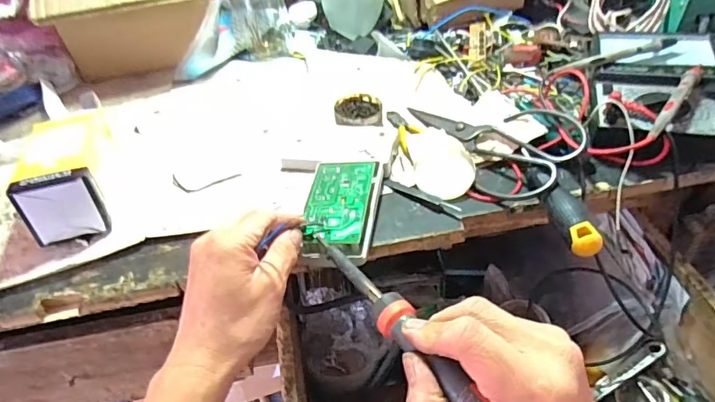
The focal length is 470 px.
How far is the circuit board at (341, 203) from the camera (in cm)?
40.9
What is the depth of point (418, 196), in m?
0.423
